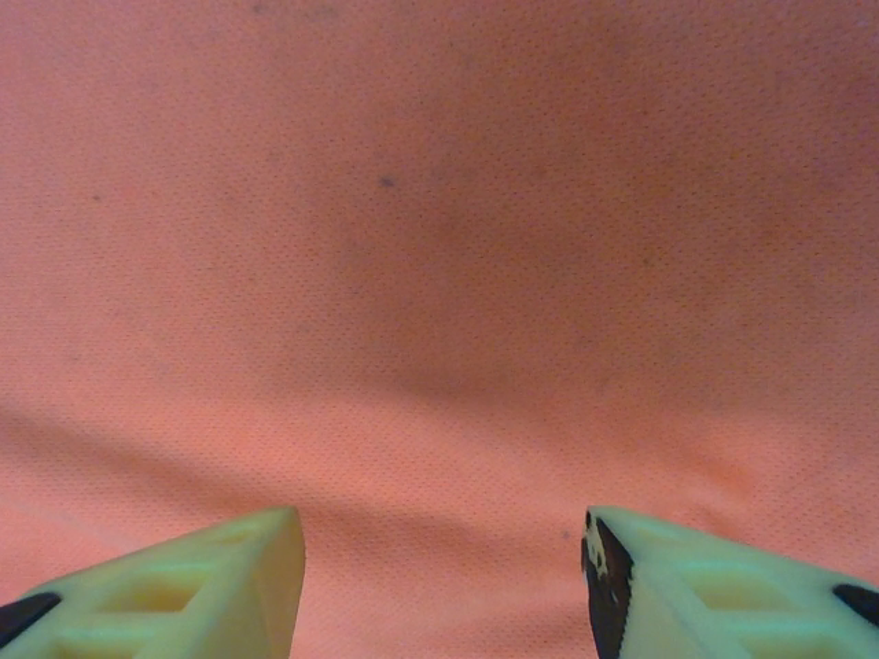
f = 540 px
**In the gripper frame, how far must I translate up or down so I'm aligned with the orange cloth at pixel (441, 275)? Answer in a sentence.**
It's 3.2 cm up.

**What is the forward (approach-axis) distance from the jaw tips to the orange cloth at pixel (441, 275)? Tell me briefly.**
4.2 cm or so.

